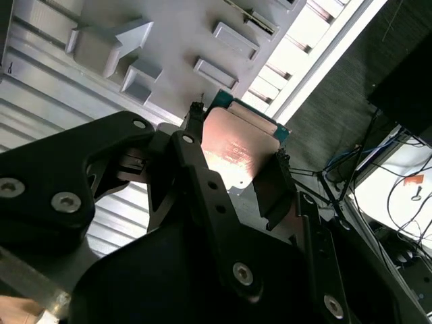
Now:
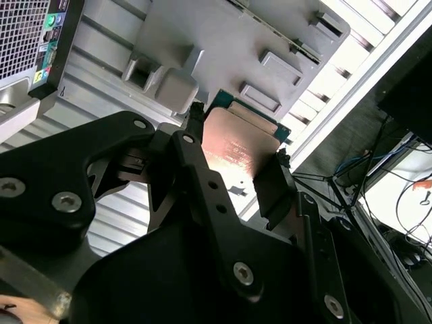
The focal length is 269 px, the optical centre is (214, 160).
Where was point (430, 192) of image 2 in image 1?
[421, 187]
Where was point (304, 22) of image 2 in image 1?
out of view
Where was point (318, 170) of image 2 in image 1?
[308, 165]
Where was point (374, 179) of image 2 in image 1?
[365, 174]
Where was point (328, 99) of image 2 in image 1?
[290, 76]
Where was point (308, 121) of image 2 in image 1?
[271, 101]
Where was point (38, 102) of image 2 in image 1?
out of view
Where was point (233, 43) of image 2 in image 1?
[184, 14]
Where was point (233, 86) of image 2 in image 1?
[188, 62]
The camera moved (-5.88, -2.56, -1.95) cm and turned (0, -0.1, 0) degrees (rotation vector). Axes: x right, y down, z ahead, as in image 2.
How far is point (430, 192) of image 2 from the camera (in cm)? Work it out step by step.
Match in image 1: (421, 187)
Lens distortion: small
With the camera's turn undone = (421, 187) rotated by (0, 0.1, 0) degrees = (422, 187)
Shift in x = 422 − 430 = -8 px, too small to triangulate
Estimated depth ≈ 136.3 cm
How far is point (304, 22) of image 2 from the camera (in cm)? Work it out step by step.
Match in image 1: out of view, so can't triangulate
Estimated depth ≈ 31.4 cm
